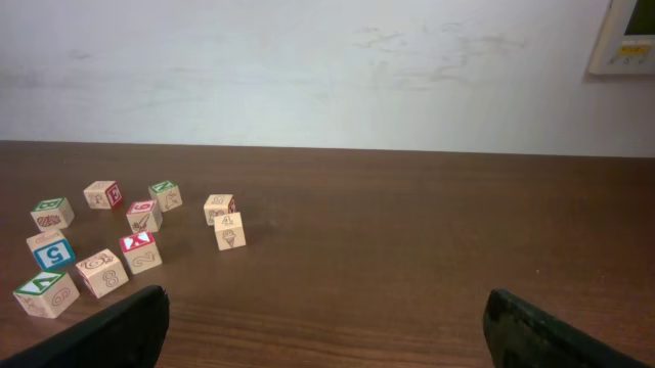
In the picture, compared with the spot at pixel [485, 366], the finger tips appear higher.
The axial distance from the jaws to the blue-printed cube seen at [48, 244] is 21.9 centimeters.
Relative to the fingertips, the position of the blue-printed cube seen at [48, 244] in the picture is higher.
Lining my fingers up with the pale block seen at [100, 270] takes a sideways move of 21.7 centimeters left.
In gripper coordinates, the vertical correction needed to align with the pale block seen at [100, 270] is 13.8 centimeters down.
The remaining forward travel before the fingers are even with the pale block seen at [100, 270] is 18.0 centimeters.
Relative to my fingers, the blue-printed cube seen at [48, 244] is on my left.
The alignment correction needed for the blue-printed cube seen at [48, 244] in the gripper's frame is 29.7 centimeters left and 13.6 centimeters down.
